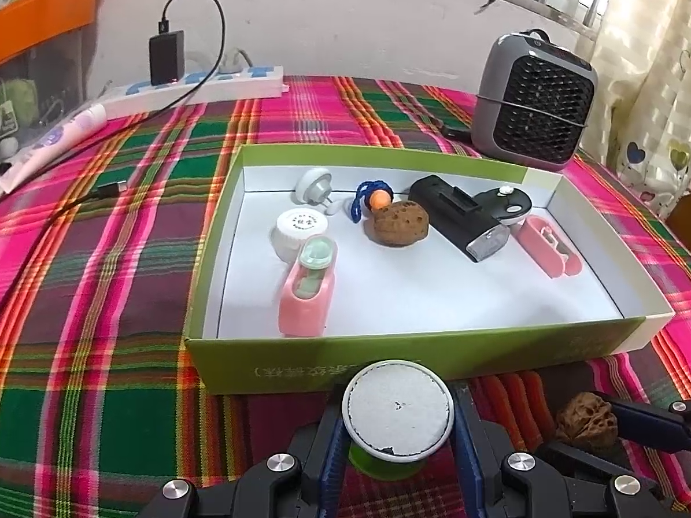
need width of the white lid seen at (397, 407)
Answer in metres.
0.034

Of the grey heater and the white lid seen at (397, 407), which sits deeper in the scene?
grey heater

